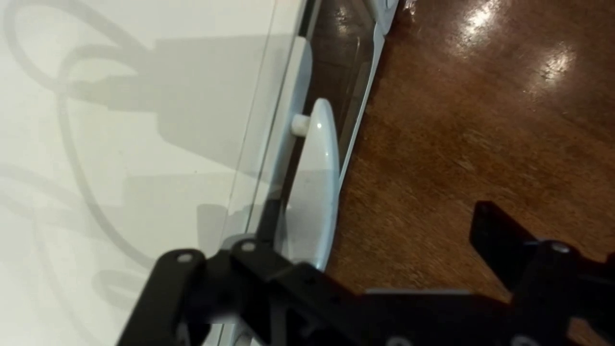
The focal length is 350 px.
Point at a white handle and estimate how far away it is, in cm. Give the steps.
Pixel: (312, 191)
Edge pixels: (293, 180), (339, 186)
Size in pixels = √((339 − 293)² + (186 − 180)²) = 46 px
Physical size ≈ 2.1 cm
Distance from the camera = focal length × physical size / size in pixels = 350 × 2.1 / 46 = 16.0 cm
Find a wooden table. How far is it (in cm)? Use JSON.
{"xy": [457, 144], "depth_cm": 32.2}
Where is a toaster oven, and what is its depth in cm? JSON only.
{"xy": [202, 18], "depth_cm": 15.8}
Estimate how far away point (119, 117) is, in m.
0.180
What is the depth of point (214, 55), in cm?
15.9
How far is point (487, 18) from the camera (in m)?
0.302
